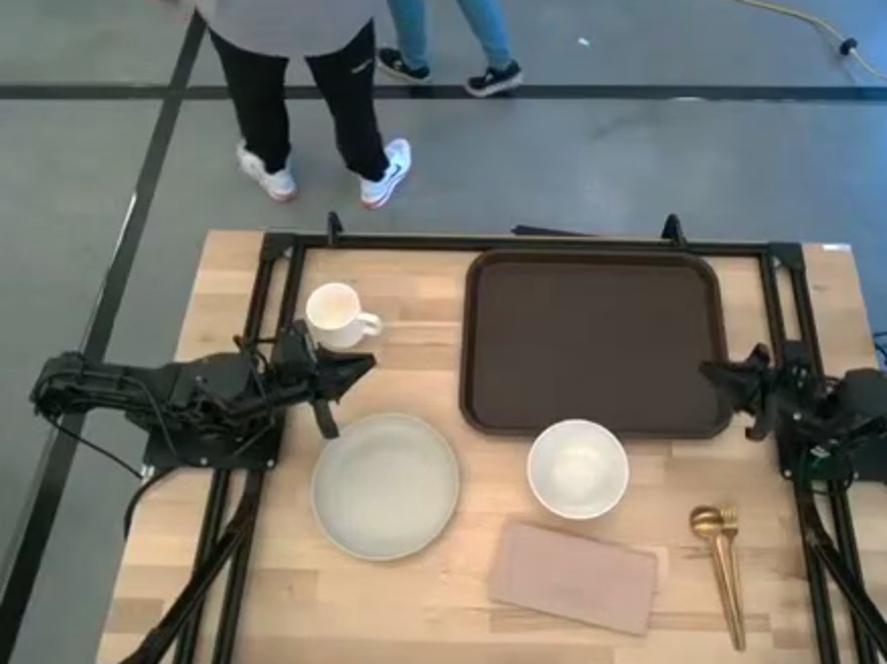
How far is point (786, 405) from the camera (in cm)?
84.3
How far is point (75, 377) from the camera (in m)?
0.869
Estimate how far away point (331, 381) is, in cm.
86.5
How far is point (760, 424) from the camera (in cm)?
79.1
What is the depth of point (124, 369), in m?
0.872
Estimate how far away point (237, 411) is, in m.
0.852
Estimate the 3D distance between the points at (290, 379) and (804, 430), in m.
0.682
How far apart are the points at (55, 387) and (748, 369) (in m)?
0.937
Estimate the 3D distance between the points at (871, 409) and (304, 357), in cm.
70.2
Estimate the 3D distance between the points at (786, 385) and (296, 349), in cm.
63.7
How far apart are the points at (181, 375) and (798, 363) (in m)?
0.803
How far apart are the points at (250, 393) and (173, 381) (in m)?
0.121
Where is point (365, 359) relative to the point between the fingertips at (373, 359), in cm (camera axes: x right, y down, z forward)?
-1.1, 0.0, -0.2
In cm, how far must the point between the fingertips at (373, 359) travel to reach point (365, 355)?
1.3
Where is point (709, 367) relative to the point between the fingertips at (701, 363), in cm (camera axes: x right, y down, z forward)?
0.7, 0.5, -1.3
